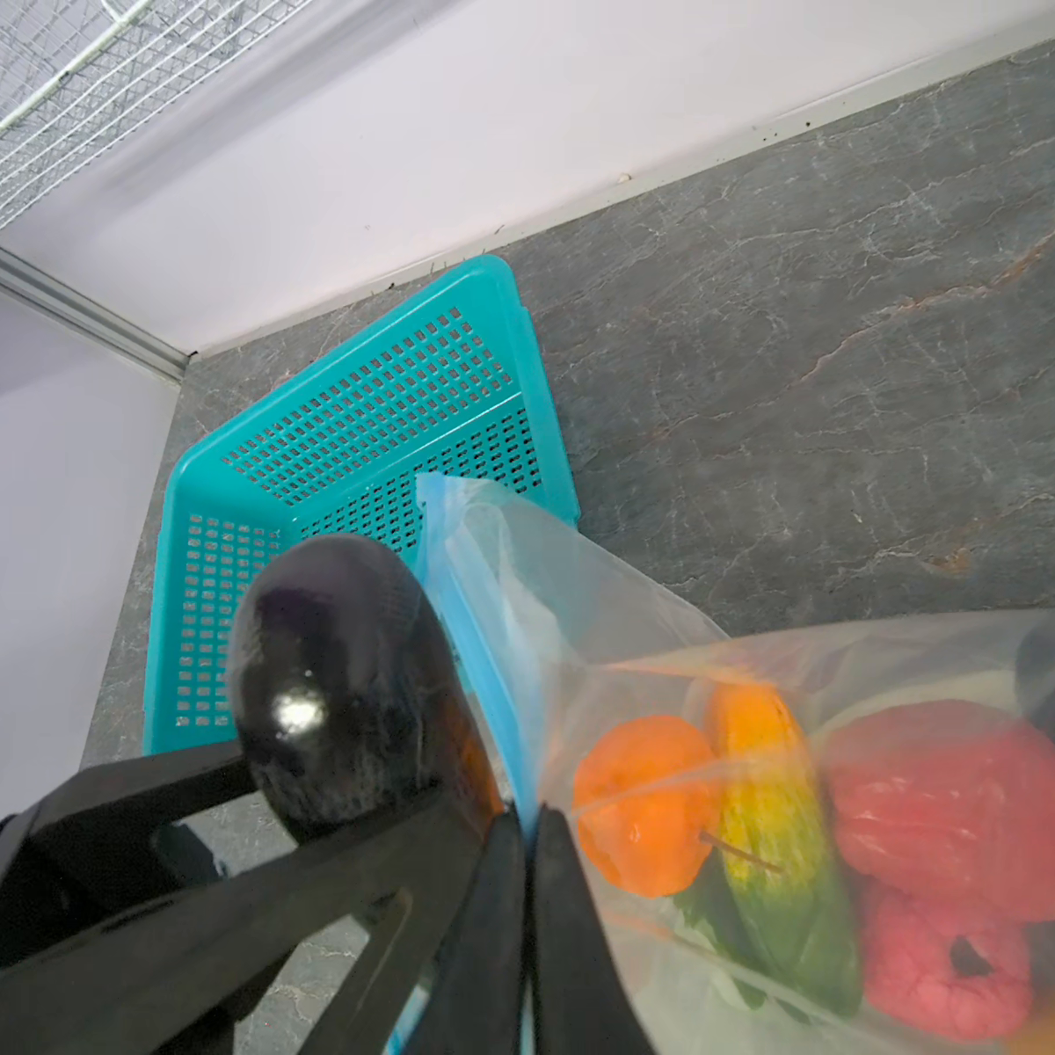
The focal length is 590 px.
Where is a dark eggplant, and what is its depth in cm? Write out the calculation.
Pixel: (353, 723)
Edges: (292, 548), (385, 807)
Span in the image = sqrt((385 - 292)**2 + (807 - 548)**2) = 275 px
True span ~ 4.8 cm
Depth = focal length * true span / span in the image = 590 * 4.8 / 275 = 10.3 cm
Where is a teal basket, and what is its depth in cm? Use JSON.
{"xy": [430, 393], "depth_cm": 47.5}
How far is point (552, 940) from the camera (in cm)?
6.6
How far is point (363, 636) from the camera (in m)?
0.103
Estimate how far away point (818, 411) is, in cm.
36.4
